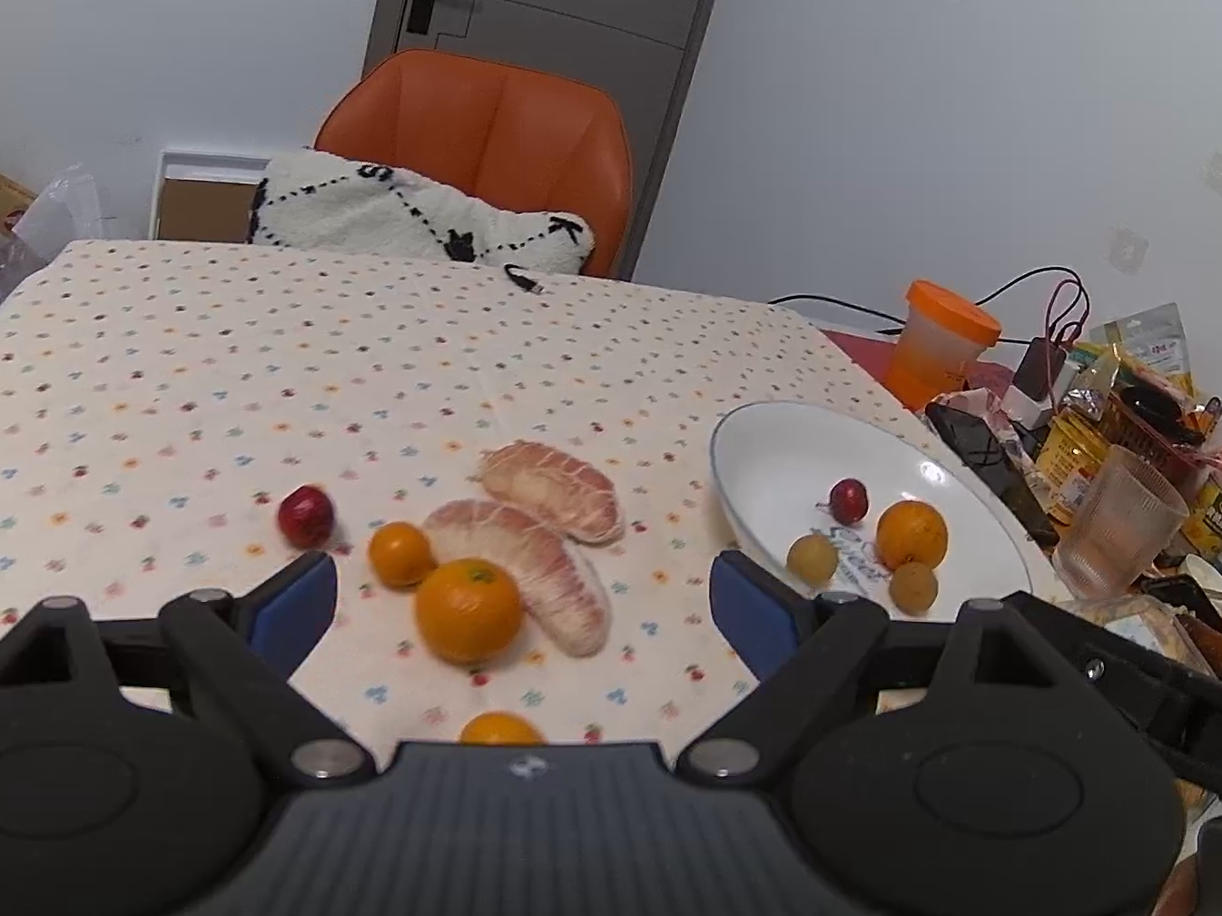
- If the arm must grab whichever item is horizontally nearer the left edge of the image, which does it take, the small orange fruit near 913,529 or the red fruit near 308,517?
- The red fruit
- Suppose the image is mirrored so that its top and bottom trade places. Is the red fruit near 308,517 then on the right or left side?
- Left
